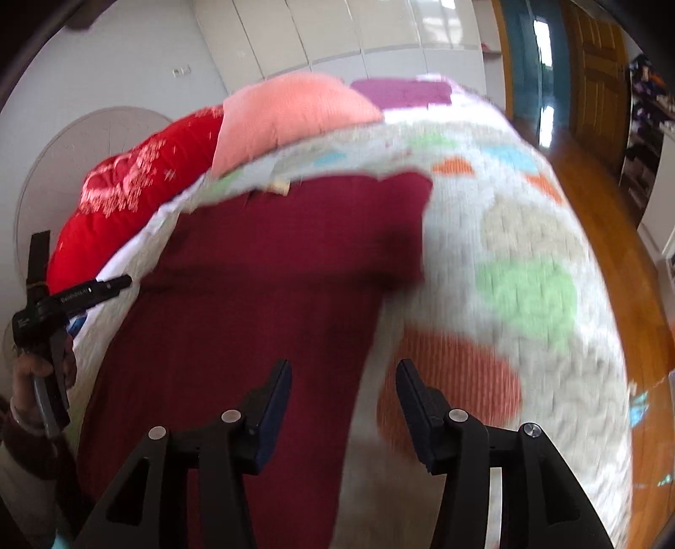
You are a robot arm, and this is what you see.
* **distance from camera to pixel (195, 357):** 209 mm
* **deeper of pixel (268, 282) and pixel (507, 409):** pixel (268, 282)
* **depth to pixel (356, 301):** 199 mm
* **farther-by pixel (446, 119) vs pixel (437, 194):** 171 mm
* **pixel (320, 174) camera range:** 376 mm
